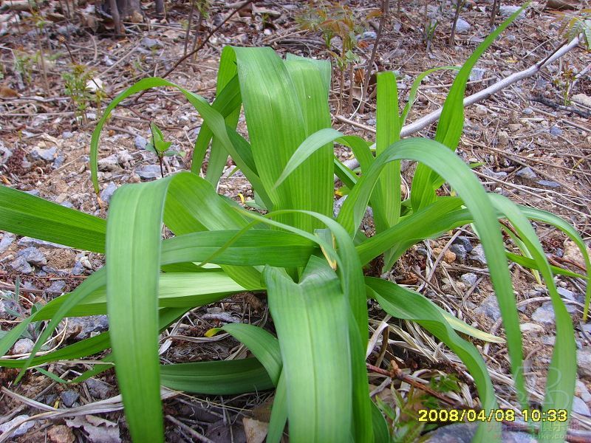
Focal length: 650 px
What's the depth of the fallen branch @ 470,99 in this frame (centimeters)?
It's 96.9 centimeters away.
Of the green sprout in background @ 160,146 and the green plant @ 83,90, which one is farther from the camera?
I'd go with the green plant.
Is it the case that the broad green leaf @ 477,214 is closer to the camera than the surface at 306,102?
Yes
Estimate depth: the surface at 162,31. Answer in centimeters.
Around 132.5 centimeters.
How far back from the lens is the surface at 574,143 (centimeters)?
Around 96.0 centimeters.
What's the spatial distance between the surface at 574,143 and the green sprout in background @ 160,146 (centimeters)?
My estimate is 60.7 centimeters.
